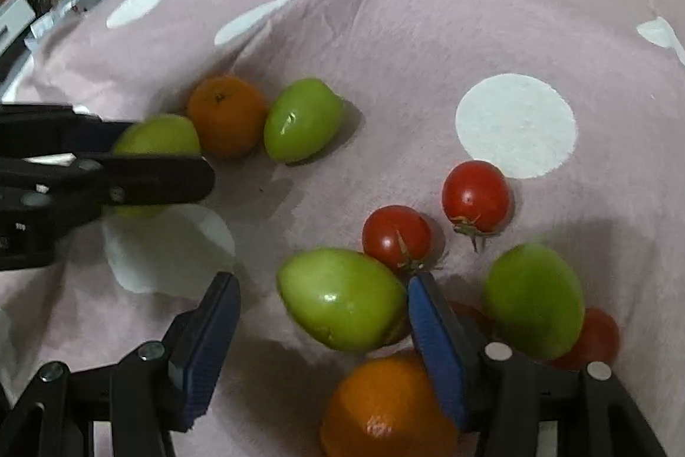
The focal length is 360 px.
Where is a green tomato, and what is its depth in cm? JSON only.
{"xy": [340, 297], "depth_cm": 11.6}
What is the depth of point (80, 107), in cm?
25.1
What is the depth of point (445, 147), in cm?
17.7
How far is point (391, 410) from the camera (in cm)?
8.8
